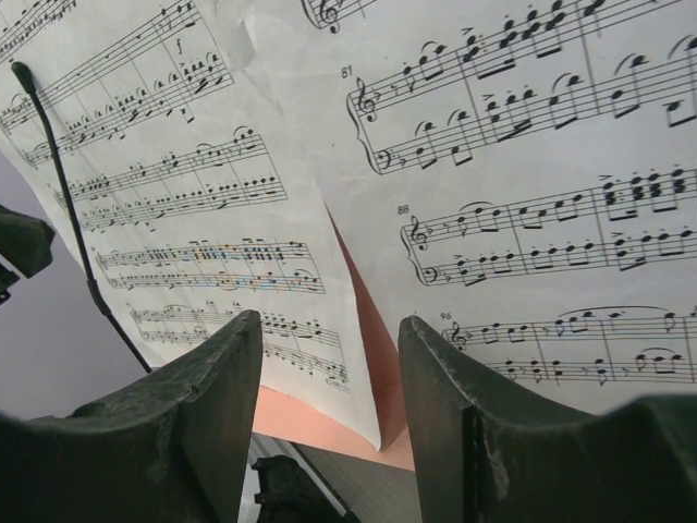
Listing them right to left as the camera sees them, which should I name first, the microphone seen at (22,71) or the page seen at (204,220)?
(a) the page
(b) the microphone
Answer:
a
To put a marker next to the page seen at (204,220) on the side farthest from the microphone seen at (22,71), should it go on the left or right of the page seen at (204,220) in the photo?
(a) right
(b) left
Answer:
a
